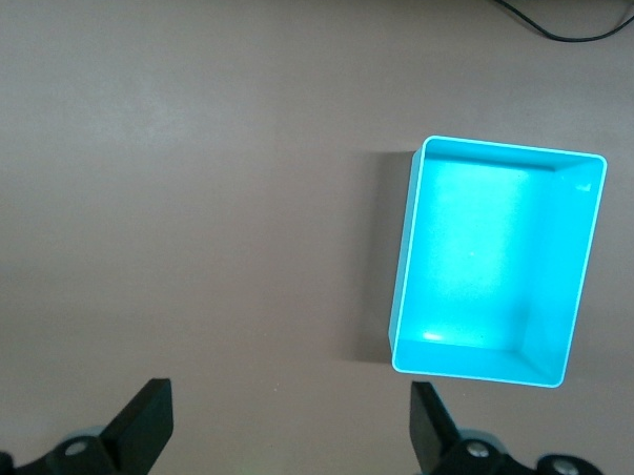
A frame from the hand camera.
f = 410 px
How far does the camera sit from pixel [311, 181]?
24.7 inches.
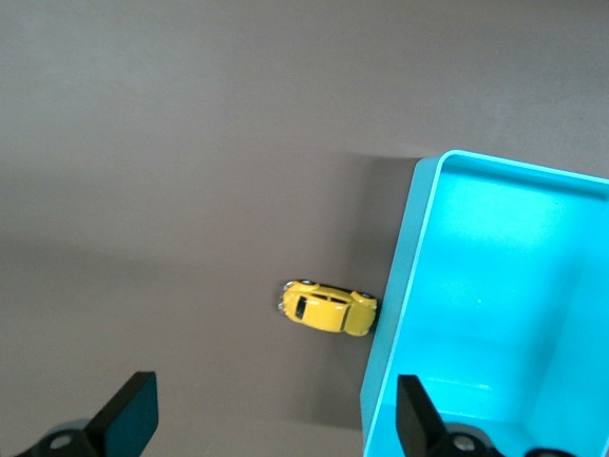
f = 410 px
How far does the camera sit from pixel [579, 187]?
16.8 inches.
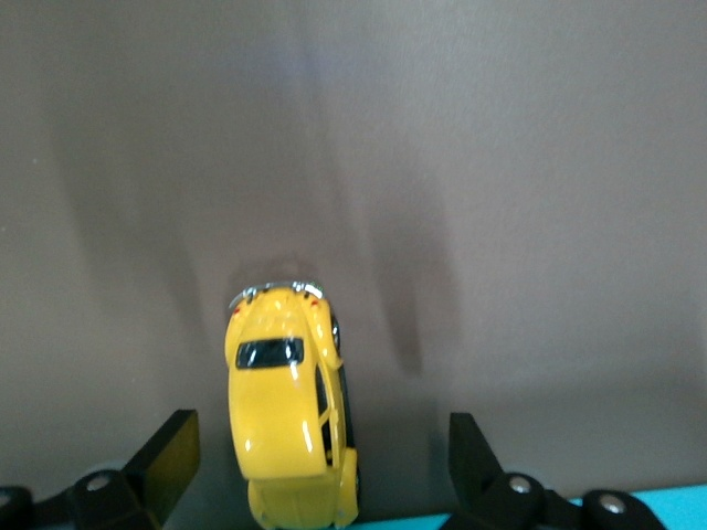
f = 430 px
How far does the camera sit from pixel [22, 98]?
7.4 inches.
